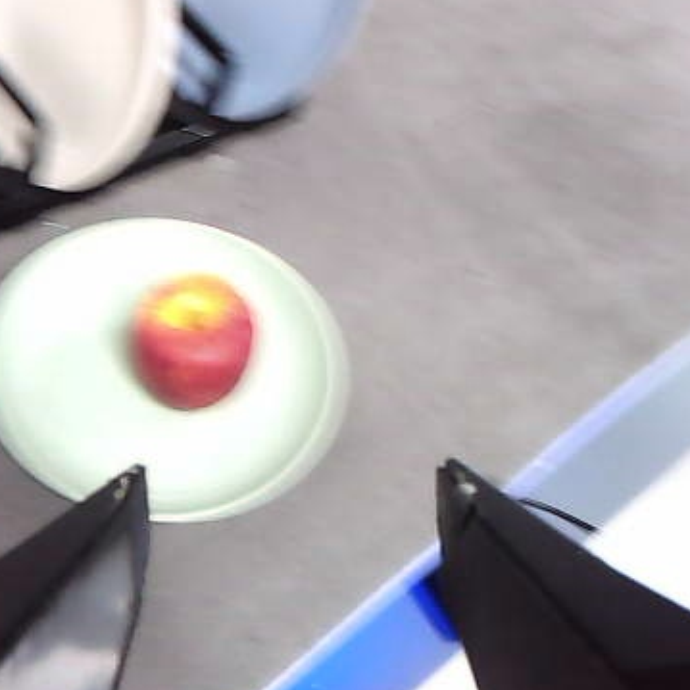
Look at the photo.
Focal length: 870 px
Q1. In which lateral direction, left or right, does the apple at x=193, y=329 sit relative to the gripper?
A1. My answer: left.

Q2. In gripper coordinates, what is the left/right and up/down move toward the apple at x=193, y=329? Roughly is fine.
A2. The in-plane displacement from the gripper axis to the apple at x=193, y=329 amounts to 6 cm left and 10 cm down.

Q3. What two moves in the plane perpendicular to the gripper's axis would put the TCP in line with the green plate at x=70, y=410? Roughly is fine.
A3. The gripper should go 13 cm left and 15 cm down.

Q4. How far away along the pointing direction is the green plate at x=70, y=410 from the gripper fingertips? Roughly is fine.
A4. The green plate at x=70, y=410 is 32 cm ahead.

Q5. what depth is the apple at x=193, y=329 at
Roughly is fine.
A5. Approximately 47 cm.

